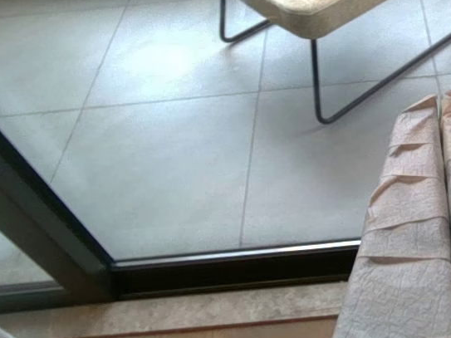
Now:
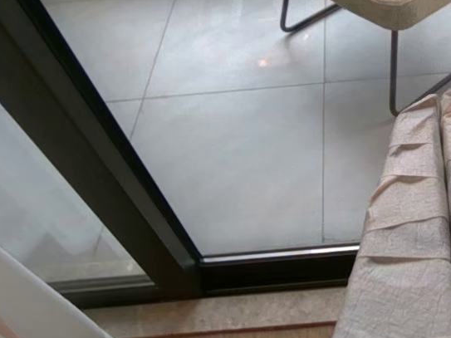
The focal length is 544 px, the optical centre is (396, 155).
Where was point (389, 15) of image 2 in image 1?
[302, 24]
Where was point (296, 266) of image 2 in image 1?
[208, 272]
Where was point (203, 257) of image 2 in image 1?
[116, 262]
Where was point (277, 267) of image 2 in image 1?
[189, 272]
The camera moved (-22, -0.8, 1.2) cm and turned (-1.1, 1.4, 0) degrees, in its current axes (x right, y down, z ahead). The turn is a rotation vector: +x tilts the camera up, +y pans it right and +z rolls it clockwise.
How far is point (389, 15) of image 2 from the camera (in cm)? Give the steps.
Match in image 1: (302, 24)
Lens distortion: small
Corrected for the turn = (302, 24) rotated by (1.1, -1.4, 0) degrees = (288, 12)
Disparity in x = 288 - 389 = -101 px
Pixels from centre = 288 - 396 = -108 px
Depth = (focal length * move right - pixels from centre * move ahead) / disparity = (544 * (-22) - (-108) * 1.2) / (-101) = (-11968 - (-129.6)) / (-101) = -11838.4 / (-101) = 117.2 cm
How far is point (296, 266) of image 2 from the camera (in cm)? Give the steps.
Match in image 1: (208, 272)
Lens distortion: small
Corrected for the turn = (208, 272) rotated by (1.1, -1.4, 0) degrees = (194, 262)
Disparity in x = 194 - 296 = -102 px
Pixels from centre = 194 - 396 = -202 px
Depth = (focal length * move right - pixels from centre * move ahead) / disparity = (544 * (-22) - (-202) * 1.2) / (-102) = (-11968 - (-242.4)) / (-102) = -11725.6 / (-102) = 115.0 cm
